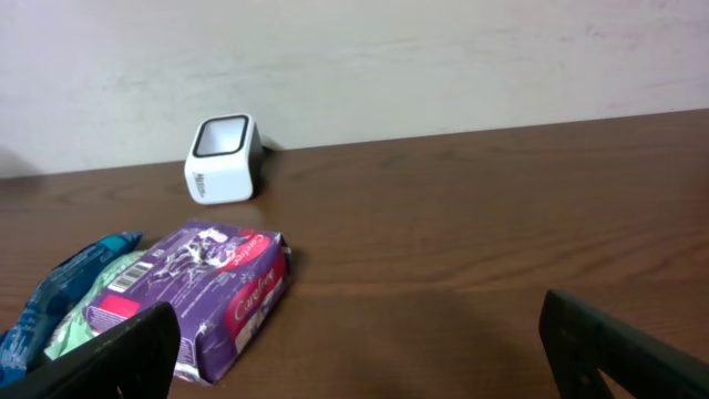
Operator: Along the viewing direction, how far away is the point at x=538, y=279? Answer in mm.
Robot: Somewhere near 311 mm.
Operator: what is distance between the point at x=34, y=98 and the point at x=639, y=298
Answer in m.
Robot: 0.854 m or so.
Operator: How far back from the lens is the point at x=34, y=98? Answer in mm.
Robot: It's 594 mm away.
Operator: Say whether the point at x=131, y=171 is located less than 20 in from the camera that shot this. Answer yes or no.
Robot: No.
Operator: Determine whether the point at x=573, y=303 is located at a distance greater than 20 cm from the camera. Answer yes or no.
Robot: No.
